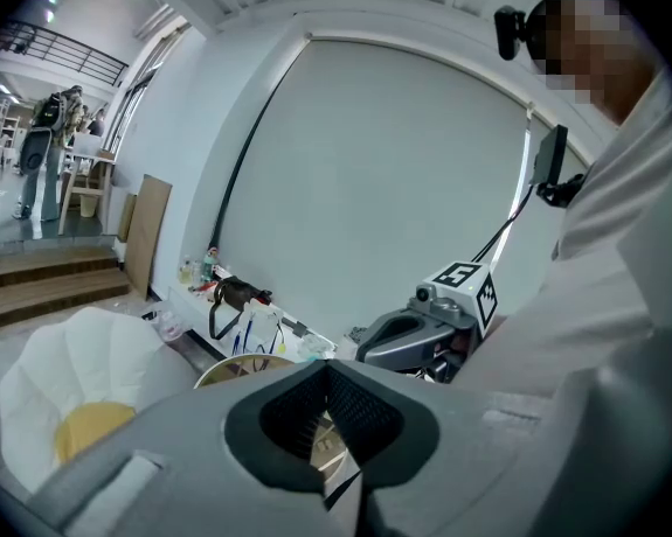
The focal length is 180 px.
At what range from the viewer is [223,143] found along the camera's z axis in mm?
925

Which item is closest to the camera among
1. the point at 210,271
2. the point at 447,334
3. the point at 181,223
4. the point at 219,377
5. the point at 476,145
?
the point at 447,334

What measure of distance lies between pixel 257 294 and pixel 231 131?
1144 millimetres

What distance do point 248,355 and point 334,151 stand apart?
1183 millimetres

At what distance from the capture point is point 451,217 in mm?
811

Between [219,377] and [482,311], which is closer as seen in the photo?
[482,311]

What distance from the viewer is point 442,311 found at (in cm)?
17.9

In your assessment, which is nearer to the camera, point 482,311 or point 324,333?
point 482,311

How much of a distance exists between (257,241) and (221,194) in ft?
1.653

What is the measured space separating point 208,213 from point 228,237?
239mm

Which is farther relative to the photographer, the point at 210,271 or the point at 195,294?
the point at 210,271

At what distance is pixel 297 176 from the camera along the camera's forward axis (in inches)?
39.10

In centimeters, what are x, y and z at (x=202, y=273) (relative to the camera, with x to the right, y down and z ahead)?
(-96.8, 3.3, 109.9)

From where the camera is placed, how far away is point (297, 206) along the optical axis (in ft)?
3.300

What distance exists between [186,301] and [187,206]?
26.13 inches

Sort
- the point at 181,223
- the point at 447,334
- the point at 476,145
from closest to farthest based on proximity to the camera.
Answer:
the point at 447,334
the point at 476,145
the point at 181,223

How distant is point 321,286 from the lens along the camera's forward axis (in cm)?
100.8

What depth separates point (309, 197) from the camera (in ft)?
3.232

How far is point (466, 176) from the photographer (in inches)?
30.25

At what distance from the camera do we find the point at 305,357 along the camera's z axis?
3.037 feet

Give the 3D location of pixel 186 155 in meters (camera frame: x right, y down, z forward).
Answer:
(-1.075, -0.832, 0.916)

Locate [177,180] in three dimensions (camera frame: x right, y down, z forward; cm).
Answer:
(-115.9, -66.1, 94.9)

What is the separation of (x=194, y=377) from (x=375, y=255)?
3.308ft
